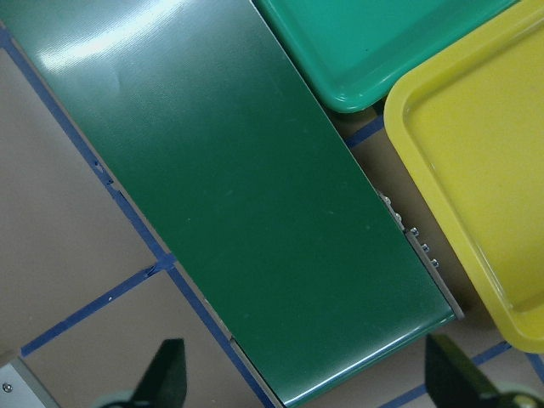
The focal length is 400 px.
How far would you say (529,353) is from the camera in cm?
36.3

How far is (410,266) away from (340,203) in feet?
0.225

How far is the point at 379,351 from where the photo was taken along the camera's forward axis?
299 mm

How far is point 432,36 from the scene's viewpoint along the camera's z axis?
0.313m

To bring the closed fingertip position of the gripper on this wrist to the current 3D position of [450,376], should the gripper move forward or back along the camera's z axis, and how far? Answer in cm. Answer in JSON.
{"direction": "back", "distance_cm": 3.5}

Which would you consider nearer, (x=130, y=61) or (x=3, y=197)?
(x=130, y=61)

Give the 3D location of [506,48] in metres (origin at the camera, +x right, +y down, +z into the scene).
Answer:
(0.188, -0.126, 0.318)

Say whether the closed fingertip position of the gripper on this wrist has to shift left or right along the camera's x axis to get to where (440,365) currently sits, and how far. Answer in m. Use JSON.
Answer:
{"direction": "right", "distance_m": 0.044}

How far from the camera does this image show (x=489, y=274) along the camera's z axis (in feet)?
1.082

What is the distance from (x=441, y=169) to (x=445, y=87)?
6.8cm

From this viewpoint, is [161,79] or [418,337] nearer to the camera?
[161,79]

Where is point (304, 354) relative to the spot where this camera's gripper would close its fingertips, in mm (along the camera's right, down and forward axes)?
(12, 58, 142)

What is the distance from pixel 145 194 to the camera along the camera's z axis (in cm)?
28.7

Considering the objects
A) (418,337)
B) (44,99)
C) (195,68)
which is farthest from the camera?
(44,99)

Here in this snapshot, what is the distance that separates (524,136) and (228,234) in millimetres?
259

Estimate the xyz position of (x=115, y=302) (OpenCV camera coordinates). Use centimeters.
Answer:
(-15.4, 9.5, 38.3)

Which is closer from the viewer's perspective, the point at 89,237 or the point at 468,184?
the point at 468,184

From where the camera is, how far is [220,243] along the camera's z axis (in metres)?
0.291

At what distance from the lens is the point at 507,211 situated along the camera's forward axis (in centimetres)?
34.1

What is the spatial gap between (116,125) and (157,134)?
0.030 m

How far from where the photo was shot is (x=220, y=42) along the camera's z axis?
0.267 metres

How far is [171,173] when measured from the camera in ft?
0.932

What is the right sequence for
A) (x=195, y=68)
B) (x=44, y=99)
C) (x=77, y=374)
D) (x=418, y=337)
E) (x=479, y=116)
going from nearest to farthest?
(x=195, y=68), (x=418, y=337), (x=479, y=116), (x=44, y=99), (x=77, y=374)

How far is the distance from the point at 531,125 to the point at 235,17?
0.256 metres

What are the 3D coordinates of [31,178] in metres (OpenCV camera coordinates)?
(-0.225, -0.024, 0.367)

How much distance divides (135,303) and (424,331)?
26.1 cm

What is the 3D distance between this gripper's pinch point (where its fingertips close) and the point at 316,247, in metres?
0.131
